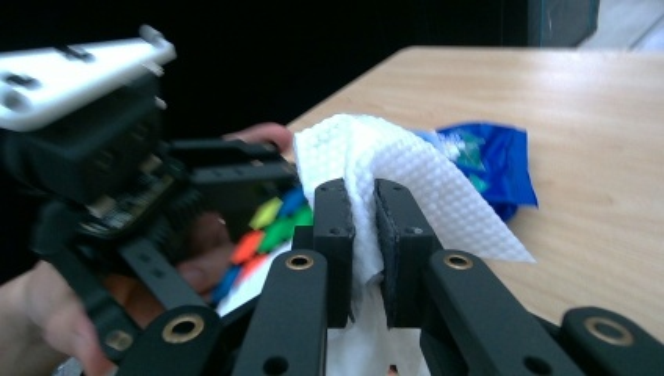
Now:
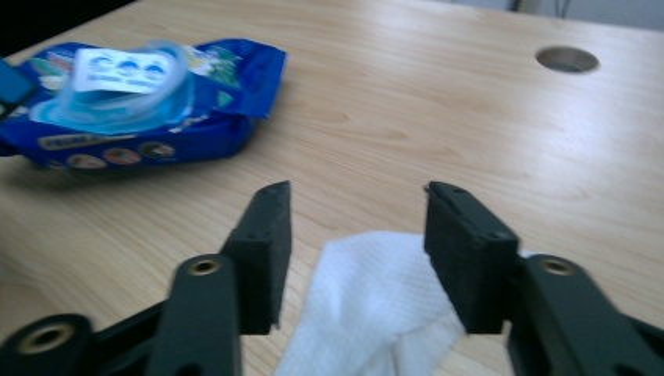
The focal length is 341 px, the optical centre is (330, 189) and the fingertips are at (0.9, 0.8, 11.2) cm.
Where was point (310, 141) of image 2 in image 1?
[574, 226]
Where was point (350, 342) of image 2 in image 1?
out of view
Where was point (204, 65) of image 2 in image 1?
[452, 149]
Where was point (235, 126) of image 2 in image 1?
[500, 211]
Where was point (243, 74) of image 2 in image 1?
[487, 155]
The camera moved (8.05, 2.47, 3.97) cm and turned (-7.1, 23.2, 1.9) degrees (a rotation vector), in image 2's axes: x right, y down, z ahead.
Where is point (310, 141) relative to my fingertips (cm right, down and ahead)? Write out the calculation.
In image 1: (574, 226)
Lens distortion: small
With the camera's turn undone = (574, 226) rotated by (7.1, -23.2, -1.9) degrees = (405, 176)
Shift in x = 405 - 310 = 95 px
Pixels from centre = 405 - 330 = 75 px
Depth = (focal length × move right - pixels from centre × move ahead) / shift = (341 × 8.05 - 75 × 3.97) / 95 = (2745.05 - 297.75) / 95 = 2447.3 / 95 = 25.8 cm
Right of the camera = (x - centre x) × depth / focal length = (310 - 330) × 25.8 / 341 = -1.5 cm
Down from the camera = (y - centre y) × depth / focal length = (141 - 189) × 25.8 / 341 = -3.6 cm
Offset = (right, down, depth) - fingertips = (-1.5, -3.6, 25.8) - (0.9, 0.8, 11.2) = (-2.4, -4.4, 14.6) cm
Between the fingers? no
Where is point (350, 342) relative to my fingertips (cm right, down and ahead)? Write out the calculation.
In image 1: out of view, so can't triangulate
Estimated depth ≈ 15.8 cm
Right of the camera = (x - centre x) × depth / focal length = (350 - 330) × 15.8 / 341 = 0.9 cm
Down from the camera = (y - centre y) × depth / focal length = (342 - 189) × 15.8 / 341 = 7.1 cm
Offset = (right, down, depth) - fingertips = (0.9, 7.1, 15.8) - (0.9, 0.8, 11.2) = (0.0, 6.3, 4.6) cm
Between the fingers? no
